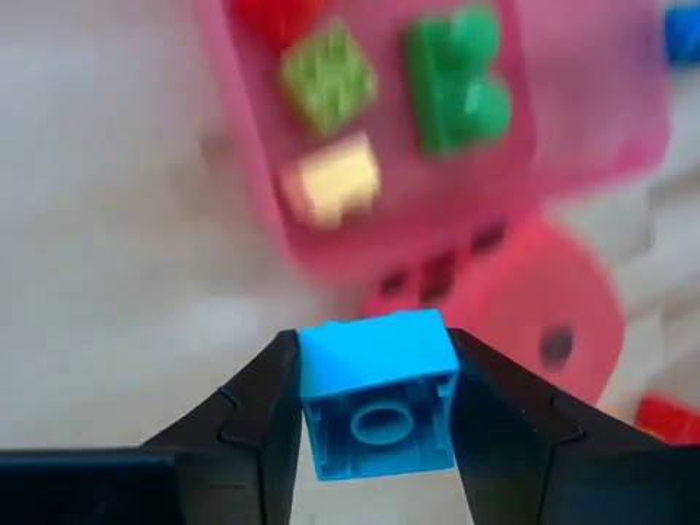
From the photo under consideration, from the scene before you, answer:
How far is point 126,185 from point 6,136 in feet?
0.15

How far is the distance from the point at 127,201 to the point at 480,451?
0.553ft

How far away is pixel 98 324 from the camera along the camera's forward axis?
192 millimetres

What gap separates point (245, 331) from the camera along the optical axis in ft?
0.71

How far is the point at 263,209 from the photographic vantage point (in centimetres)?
21.4

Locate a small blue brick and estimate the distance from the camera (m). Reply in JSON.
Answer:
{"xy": [379, 393], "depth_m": 0.097}

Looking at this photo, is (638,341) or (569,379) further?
(638,341)

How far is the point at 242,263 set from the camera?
0.699 ft

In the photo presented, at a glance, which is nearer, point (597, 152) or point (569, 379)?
point (569, 379)

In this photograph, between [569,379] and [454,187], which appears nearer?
[569,379]

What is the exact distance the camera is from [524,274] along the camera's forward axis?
0.18m

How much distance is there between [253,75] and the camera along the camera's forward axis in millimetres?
204

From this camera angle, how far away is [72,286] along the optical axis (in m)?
0.19

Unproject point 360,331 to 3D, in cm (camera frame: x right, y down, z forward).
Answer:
(0.2, 1.5, 9.9)

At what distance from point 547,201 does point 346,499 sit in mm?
202

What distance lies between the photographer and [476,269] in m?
0.18

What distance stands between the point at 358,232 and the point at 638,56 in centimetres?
21.6

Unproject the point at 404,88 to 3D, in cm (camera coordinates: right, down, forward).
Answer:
(2.7, -8.6, 23.5)
